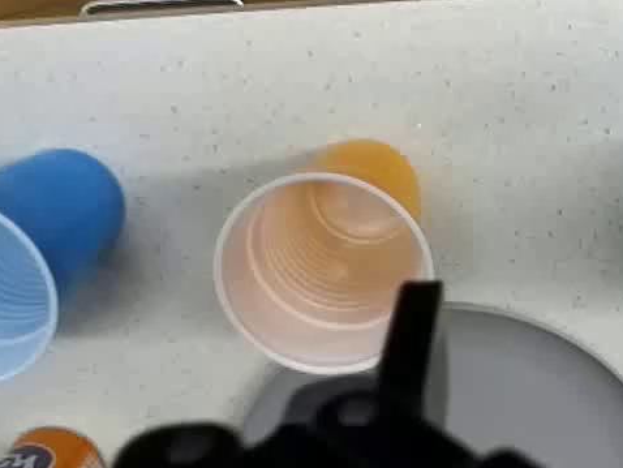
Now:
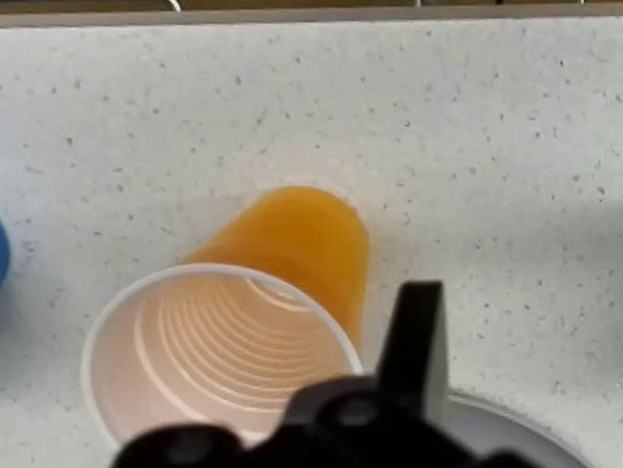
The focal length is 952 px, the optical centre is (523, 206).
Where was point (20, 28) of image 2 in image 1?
[133, 19]
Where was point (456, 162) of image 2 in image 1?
[488, 113]
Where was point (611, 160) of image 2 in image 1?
[614, 106]
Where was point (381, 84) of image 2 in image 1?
[425, 51]
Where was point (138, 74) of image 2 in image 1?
[230, 52]
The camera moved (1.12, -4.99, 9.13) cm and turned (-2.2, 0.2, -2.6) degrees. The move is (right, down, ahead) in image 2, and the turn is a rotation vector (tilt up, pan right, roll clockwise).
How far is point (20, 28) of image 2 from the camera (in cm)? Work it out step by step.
In image 1: (133, 19)
Lens distortion: small
With the camera's turn undone = (133, 19) rotated by (2.2, -0.2, 2.6) degrees = (136, -37)
Shift in x = 136 - 20 = 116 px
Pixels from centre = 136 - 523 = -387 px
Depth = (focal length * move right - pixels from centre * move ahead) / shift = (952 * 1.12 - (-387) * 9.13) / 116 = (1066.24 - (-3533.31)) / 116 = 4599.55 / 116 = 39.7 cm
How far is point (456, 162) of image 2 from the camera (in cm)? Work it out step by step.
In image 1: (488, 113)
Lens distortion: small
With the camera's turn undone = (488, 113) rotated by (2.2, -0.2, 2.6) degrees = (490, 74)
Shift in y = 74 - 162 = -88 px
Pixels from centre = 74 - 206 = -132 px
Depth = (focal length * move down - pixels from centre * move ahead) / shift = (952 * (-4.99) - (-132) * 9.13) / (-88) = (-4750.48 - (-1205.16)) / (-88) = -3545.32 / (-88) = 40.3 cm
